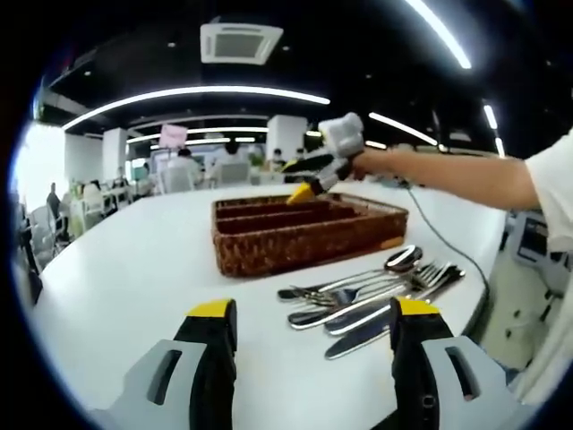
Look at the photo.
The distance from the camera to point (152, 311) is 12.7 centimetres.
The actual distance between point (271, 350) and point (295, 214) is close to 22.7 centimetres.
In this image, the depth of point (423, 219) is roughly 46.9 centimetres.
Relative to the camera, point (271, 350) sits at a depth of 11.4 centimetres.
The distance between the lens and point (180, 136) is 205.1 centimetres.
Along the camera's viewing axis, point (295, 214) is 31.6 centimetres out.
